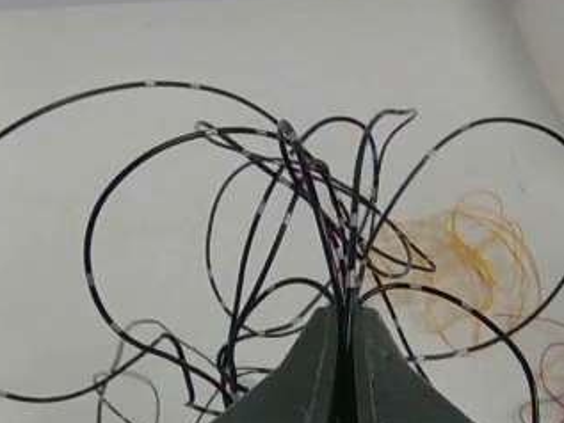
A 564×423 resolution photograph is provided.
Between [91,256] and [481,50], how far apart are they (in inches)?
19.50

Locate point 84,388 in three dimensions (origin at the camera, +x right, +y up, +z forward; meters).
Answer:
(-0.143, -0.129, 0.519)

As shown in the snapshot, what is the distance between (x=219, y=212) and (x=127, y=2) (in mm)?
250

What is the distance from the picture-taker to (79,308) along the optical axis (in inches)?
21.61

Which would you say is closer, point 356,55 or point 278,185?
point 278,185

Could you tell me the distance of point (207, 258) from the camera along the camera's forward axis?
592 millimetres

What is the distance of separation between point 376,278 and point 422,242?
0.070 metres

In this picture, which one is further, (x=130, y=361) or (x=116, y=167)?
(x=116, y=167)

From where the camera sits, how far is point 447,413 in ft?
0.280

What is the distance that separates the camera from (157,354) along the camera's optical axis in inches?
21.34

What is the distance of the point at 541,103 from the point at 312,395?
756 mm

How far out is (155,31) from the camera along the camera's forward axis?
0.705m

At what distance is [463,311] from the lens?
0.619 meters

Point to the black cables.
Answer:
[314,189]

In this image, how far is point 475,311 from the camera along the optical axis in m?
0.619

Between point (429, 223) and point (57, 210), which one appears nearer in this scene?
point (57, 210)

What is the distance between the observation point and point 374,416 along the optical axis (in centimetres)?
8.5

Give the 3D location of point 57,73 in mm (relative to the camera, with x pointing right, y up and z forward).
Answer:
(-199, 123, 655)
